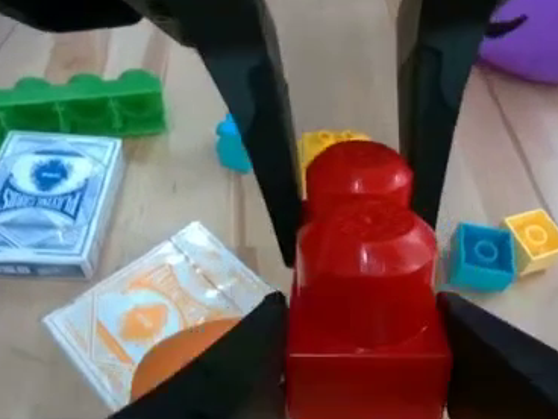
Looking from the camera, where would a wedge on the white-blue card pack stop it from drifting sideways into the small blue brick located at <482, 243>, left or right?
Options: left | right
right
Splitting the image down the middle, would the left piece hold less or more of the white-blue card pack than the right piece?
Options: less | more
more
Dragging the small blue brick located at <482, 243> to the right in the image: away from the centre or toward the centre?
Options: away from the centre | toward the centre
away from the centre
